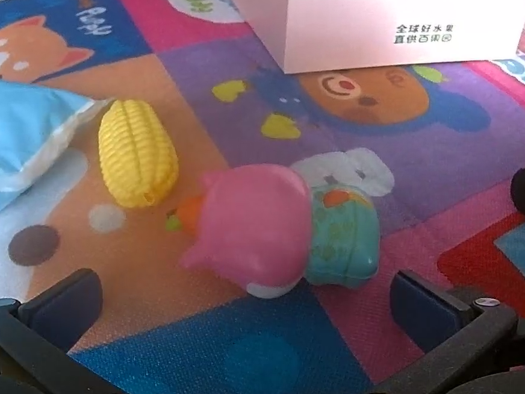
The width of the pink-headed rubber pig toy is 0.06 meters.
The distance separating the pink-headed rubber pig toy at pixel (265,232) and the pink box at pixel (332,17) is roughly 0.16 meters.
